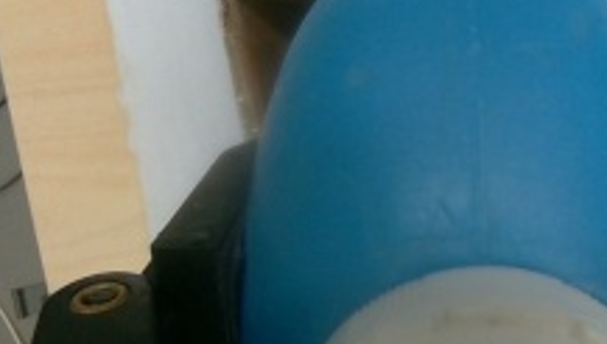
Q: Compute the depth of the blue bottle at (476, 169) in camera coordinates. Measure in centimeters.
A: 6.8 centimeters
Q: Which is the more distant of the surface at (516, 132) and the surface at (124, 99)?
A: the surface at (124, 99)
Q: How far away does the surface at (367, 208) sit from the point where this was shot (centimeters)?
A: 7.1 centimeters
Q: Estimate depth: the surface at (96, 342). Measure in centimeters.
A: 6.7 centimeters
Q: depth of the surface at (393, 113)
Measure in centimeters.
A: 7.3 centimeters
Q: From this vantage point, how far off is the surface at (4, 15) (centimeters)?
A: 37.2 centimeters
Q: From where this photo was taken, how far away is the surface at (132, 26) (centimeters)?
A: 33.8 centimeters
